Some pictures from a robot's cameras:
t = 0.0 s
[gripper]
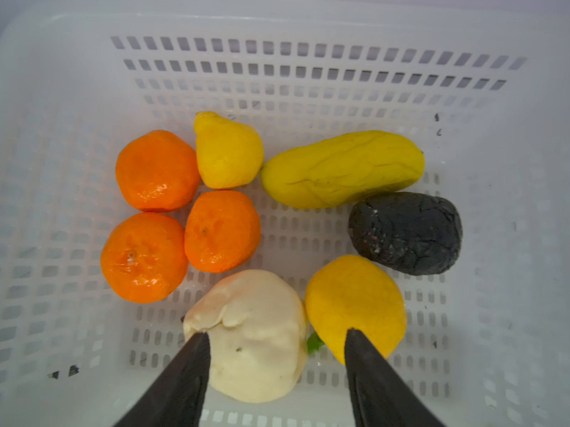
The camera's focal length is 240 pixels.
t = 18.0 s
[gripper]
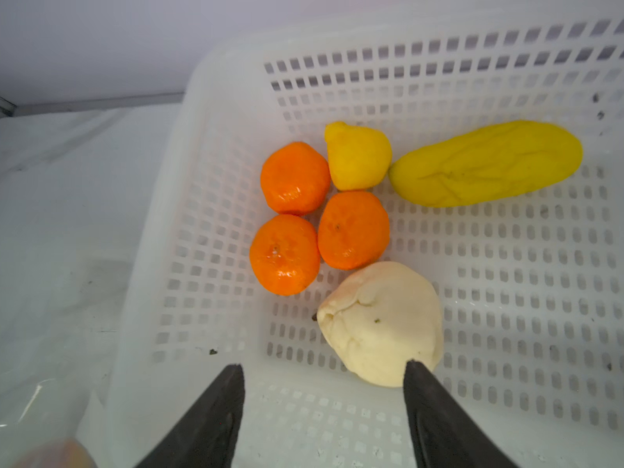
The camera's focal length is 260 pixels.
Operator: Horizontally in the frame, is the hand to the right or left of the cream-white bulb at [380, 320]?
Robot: Left
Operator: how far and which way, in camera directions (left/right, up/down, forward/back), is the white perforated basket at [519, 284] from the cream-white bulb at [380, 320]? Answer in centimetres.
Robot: 11.4 cm to the right, 0.9 cm up and 4.8 cm forward
